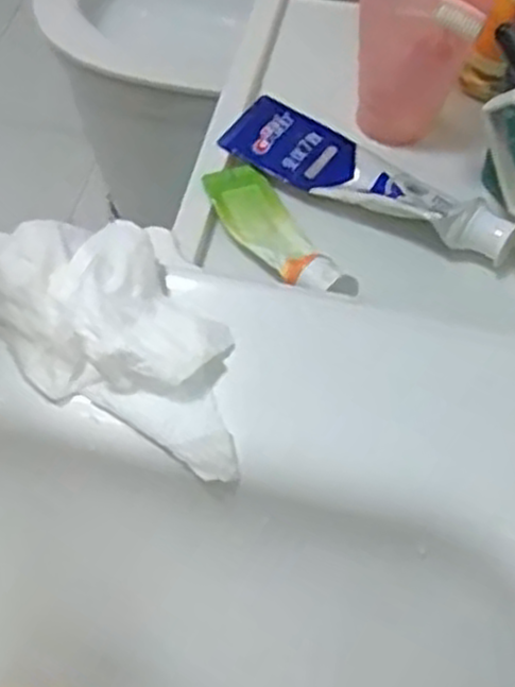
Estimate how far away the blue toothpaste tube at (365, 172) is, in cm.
53.5
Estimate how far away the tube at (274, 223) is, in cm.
51.9
